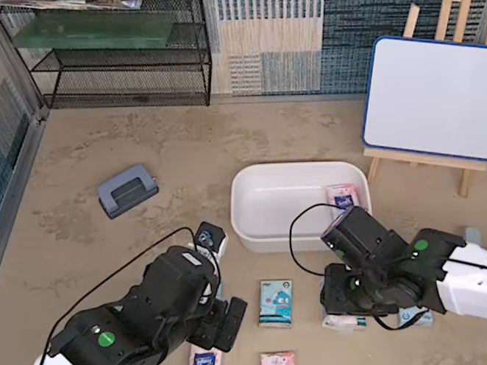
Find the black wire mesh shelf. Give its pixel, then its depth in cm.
(99, 23), 109.3 cm
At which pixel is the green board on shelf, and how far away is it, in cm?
(39, 29), 103.1 cm
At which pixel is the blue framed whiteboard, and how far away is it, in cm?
(420, 95), 95.4 cm
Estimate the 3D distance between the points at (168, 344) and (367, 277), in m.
0.25
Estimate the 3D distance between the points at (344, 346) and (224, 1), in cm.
66.6
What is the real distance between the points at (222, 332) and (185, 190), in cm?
42.4
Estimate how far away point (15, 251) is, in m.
1.00
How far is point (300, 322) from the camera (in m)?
0.90
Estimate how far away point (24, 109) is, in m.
1.23
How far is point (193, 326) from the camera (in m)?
0.67
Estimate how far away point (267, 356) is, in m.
0.85
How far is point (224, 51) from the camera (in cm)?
117.2
